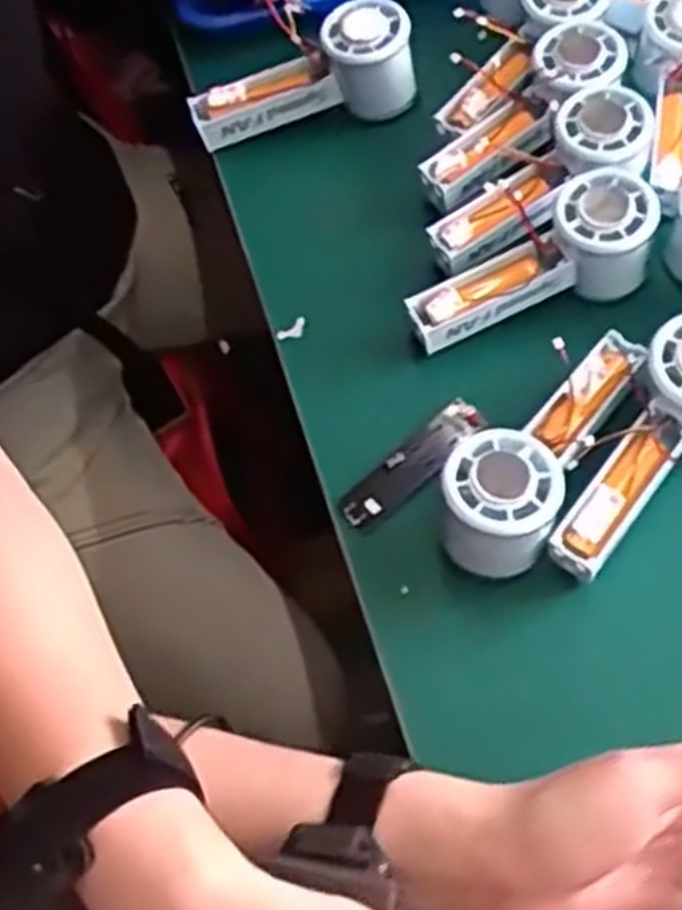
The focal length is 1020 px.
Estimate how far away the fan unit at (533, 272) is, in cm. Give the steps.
Edge pixels: (404, 302), (658, 224)
Physical span ≈ 15.5 cm
Span in pixels = sqrt((658 - 404)^2 + (302 - 224)^2) = 266 px
Distance = focal length * physical span / span in pixels = 1020 * 15.5 / 266 = 59.4 cm
